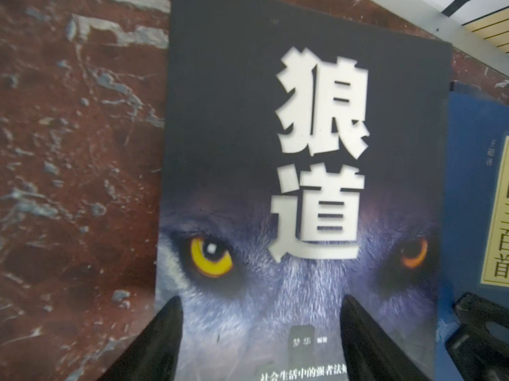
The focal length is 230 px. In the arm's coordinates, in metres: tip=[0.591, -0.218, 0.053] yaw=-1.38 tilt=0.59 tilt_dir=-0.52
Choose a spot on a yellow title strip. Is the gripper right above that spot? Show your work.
Yellow title strip: pixel (503, 212)
Going straight down, the gripper lands at: (251, 291)
Error right in the image ≈ 0.159 m
Error up in the image ≈ 0.026 m
Image right, in the arm's axes = (cos(yaw), sin(yaw)) = (cos(-1.38), sin(-1.38)) = (0.190, -0.982)
Image up, in the arm's axes = (-sin(yaw), cos(yaw)) = (0.982, 0.190)
Move = error right × image right + error up × image up = 0.159 × (0.190, -0.982) + 0.026 × (0.982, 0.190) = (0.056, -0.151) m
New position = tip + move = (0.591, -0.218) + (0.056, -0.151) = (0.647, -0.369) m
Distance to move = √(0.056² + (-0.151)²) = 0.161 m
Lined up (within 0.02 m)? 0.161 ≥ 0.02, so no
